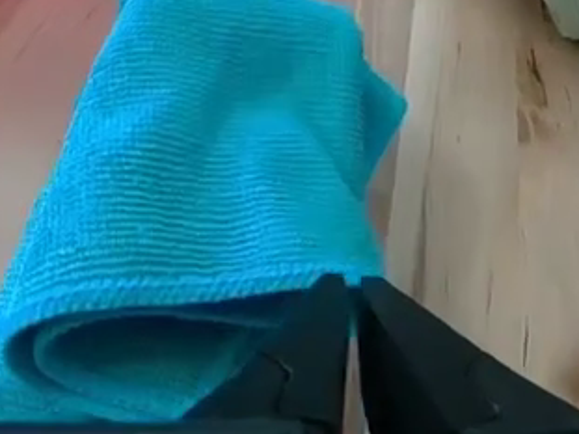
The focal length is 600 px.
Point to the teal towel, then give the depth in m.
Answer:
(209,179), 0.128 m

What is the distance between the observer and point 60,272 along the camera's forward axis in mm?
110

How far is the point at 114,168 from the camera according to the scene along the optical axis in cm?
12.1

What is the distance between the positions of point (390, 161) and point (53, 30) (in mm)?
117

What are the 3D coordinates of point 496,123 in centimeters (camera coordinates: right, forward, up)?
(7.5, 21.6, 3.4)

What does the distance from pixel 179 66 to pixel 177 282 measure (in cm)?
5.5

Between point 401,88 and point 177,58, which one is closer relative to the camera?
point 177,58

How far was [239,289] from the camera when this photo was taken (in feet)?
0.373

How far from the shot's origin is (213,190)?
0.127m

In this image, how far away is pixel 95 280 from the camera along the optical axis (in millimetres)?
110

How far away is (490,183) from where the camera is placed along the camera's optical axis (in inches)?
7.95

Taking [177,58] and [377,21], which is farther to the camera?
[377,21]

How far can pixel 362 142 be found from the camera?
15.4 centimetres

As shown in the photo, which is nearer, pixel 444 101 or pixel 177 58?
pixel 177 58

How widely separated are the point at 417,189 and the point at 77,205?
0.372 ft

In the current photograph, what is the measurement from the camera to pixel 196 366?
134mm

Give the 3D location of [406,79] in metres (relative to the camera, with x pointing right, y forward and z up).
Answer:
(0.043, 0.217, 0.050)
